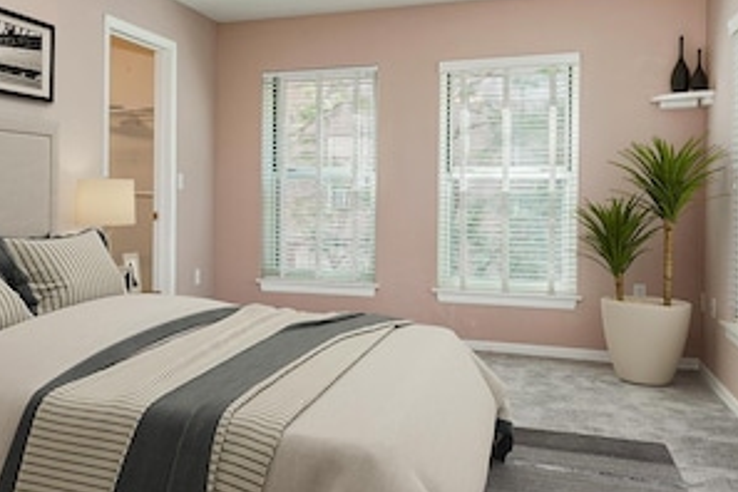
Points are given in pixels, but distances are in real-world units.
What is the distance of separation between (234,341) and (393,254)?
10.8 ft

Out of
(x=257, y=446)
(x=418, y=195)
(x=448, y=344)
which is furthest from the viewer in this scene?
(x=418, y=195)

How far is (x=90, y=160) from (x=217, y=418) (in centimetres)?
292

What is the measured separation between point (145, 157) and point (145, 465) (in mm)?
4204

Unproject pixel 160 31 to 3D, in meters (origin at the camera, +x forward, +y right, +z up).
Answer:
(5.08, -1.51, 1.55)

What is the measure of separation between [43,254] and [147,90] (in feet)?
9.64

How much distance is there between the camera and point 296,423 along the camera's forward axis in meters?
1.90

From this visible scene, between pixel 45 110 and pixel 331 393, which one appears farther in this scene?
pixel 45 110

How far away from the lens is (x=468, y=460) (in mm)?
2316

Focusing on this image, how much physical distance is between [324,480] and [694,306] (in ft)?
14.3

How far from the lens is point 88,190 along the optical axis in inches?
159

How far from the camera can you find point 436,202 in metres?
5.78

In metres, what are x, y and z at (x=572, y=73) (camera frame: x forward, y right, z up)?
(5.52, 1.42, 1.25)

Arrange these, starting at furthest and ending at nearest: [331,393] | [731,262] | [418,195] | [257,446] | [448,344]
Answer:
1. [418,195]
2. [731,262]
3. [448,344]
4. [331,393]
5. [257,446]

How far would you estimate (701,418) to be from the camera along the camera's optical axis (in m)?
4.32

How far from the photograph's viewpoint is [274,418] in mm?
1894

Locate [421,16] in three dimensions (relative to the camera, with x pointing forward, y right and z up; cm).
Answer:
(571, 37, 177)

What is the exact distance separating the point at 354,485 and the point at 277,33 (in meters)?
4.82

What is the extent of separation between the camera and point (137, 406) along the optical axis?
1.94 meters

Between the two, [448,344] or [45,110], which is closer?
[448,344]

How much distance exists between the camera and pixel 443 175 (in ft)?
18.9

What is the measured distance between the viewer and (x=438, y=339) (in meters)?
3.11

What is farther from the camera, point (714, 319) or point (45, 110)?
point (714, 319)
